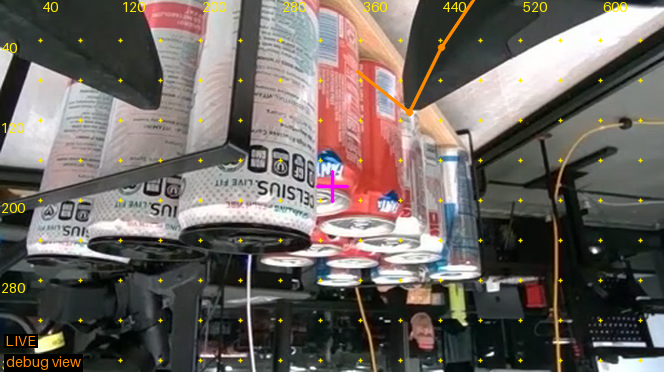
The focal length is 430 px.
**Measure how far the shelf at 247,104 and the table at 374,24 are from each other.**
Roughly 0.170 meters.

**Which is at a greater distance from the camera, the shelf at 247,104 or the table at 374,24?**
The table.

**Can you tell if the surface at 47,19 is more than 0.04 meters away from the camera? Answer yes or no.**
Yes.

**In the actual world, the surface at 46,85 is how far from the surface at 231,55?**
Roughly 0.371 meters.

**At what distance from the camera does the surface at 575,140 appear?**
Roughly 2.444 meters.

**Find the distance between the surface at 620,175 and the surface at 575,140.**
Roughly 0.773 meters.

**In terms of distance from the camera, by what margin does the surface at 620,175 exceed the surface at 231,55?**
Roughly 2.756 meters.

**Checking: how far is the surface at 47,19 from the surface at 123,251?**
Roughly 0.159 meters.

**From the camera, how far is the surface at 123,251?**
Roughly 0.204 meters.

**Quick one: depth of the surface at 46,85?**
Roughly 0.436 meters.

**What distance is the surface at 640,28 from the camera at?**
Roughly 0.346 meters.

